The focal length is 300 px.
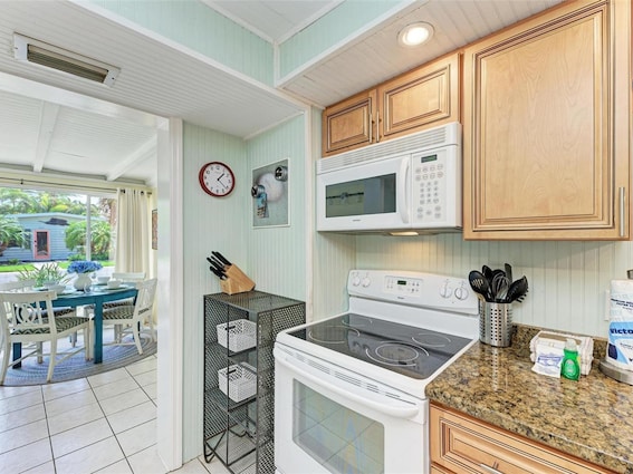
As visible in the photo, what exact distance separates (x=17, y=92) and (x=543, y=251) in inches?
97.5

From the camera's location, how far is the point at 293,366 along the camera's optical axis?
53.1 inches

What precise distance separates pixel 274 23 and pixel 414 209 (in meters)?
1.10

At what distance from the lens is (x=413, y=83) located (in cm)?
134

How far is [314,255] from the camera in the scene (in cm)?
173

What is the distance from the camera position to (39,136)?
3.19 m

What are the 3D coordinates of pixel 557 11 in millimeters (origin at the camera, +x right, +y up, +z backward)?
(811, 757, -969)

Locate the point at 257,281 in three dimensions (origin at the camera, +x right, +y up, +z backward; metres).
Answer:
(-0.41, -0.31, -2.11)

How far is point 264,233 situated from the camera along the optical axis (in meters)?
2.03

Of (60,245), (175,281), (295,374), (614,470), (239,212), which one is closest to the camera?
(614,470)

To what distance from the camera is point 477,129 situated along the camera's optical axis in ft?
3.76

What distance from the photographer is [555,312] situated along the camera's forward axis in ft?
3.94

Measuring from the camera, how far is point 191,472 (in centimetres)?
179

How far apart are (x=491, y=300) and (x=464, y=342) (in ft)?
0.75

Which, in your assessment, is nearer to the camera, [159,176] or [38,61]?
[38,61]

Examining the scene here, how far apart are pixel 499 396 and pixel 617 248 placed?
29.7 inches

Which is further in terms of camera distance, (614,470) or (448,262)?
(448,262)

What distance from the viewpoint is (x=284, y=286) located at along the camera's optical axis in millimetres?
1881

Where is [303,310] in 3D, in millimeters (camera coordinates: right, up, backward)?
(-73, -422, -1722)

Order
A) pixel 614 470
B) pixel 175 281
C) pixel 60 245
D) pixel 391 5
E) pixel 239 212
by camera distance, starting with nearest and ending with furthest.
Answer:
pixel 614 470 → pixel 391 5 → pixel 175 281 → pixel 239 212 → pixel 60 245

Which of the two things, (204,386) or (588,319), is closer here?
(588,319)

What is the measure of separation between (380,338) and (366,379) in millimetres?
376

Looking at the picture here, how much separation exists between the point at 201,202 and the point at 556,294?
77.2 inches
